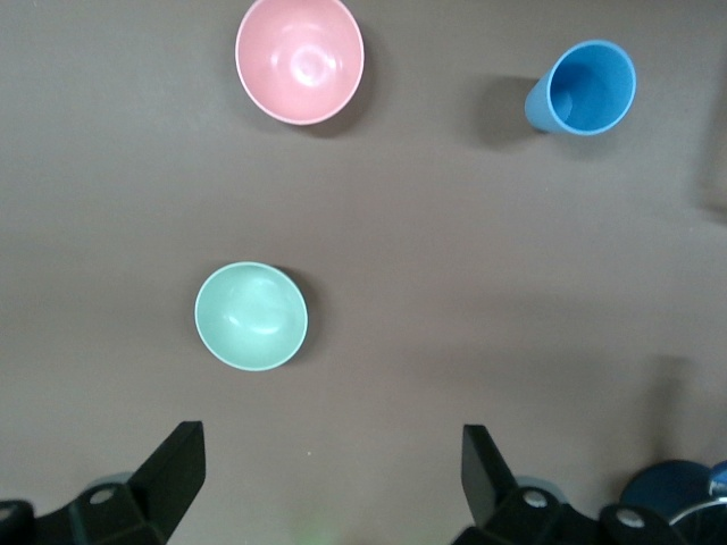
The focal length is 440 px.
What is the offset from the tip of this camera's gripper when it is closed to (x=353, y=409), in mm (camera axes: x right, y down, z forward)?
(-6, 125, 438)

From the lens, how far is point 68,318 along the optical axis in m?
0.584

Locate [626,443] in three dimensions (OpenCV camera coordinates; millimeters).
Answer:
(359, 234, 601)

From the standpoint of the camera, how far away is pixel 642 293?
1.826 feet

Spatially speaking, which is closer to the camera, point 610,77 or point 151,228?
point 610,77

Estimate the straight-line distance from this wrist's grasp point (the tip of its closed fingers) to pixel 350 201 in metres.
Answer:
0.408

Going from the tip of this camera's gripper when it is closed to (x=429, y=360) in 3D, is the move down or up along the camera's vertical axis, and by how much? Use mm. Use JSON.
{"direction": "down", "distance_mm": 55}

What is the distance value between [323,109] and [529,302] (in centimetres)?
34.7

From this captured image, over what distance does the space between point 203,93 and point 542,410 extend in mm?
594

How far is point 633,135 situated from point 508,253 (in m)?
0.199

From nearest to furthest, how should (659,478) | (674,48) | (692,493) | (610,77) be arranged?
1. (610,77)
2. (674,48)
3. (692,493)
4. (659,478)

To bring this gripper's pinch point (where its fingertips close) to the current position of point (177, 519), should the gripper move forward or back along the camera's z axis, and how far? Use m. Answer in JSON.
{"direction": "back", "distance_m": 0.034}

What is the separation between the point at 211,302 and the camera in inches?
21.28

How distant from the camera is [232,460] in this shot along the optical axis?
623mm

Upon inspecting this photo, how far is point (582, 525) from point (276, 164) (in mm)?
502

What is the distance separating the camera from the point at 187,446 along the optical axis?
136mm

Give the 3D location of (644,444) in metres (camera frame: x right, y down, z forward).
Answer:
(0.384, 0.235, 0.601)

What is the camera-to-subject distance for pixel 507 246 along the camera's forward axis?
0.549 m

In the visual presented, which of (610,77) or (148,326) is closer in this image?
(610,77)

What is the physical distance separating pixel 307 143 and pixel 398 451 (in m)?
0.429

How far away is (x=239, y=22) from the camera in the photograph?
0.503m

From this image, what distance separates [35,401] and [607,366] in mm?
786

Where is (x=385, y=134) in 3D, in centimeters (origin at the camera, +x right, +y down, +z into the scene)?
(2.3, -16.7, 52.5)

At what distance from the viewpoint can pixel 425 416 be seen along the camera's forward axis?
23.62 inches

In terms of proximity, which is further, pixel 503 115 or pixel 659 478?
pixel 659 478

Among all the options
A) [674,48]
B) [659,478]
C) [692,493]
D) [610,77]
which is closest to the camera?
[610,77]

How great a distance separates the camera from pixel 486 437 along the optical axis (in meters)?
0.136
